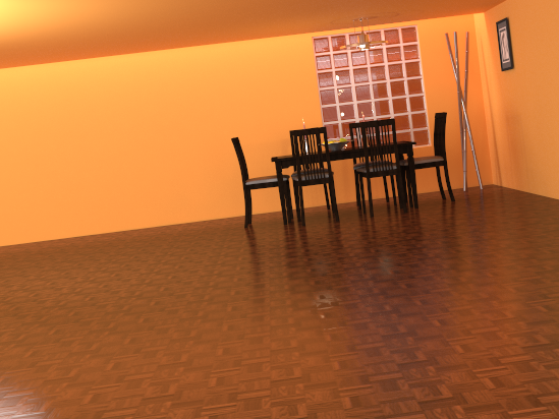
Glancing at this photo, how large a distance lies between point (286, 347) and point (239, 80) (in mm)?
5929

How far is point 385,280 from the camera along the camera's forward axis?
4.57m

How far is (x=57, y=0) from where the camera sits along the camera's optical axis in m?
5.20

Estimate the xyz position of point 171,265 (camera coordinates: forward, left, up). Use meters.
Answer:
(6.12, 0.72, -0.38)

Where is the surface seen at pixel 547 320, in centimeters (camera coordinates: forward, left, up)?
(332, -99, -41)

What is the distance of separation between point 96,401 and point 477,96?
6.84m

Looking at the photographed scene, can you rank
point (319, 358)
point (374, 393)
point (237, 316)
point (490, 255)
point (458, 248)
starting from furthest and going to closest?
point (458, 248), point (490, 255), point (237, 316), point (319, 358), point (374, 393)

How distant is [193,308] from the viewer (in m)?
4.47

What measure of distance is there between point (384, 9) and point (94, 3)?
2855mm

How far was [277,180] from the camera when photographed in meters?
7.77

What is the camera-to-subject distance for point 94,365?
11.7 ft

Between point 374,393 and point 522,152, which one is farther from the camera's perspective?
point 522,152

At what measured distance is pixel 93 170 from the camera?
30.0ft

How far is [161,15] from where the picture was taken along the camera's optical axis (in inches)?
248

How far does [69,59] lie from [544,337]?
6.39m

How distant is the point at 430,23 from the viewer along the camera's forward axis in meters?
9.05

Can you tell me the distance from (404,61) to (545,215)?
327 centimetres

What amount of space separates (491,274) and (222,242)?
3.10 m

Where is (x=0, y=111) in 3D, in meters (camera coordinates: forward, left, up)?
(9.07, 2.77, 0.98)

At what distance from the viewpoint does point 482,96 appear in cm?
912

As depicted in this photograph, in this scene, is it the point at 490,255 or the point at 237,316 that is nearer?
the point at 237,316

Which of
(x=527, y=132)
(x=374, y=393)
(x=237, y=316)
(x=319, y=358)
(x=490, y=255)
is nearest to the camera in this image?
(x=374, y=393)

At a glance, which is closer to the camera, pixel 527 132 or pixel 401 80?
pixel 527 132
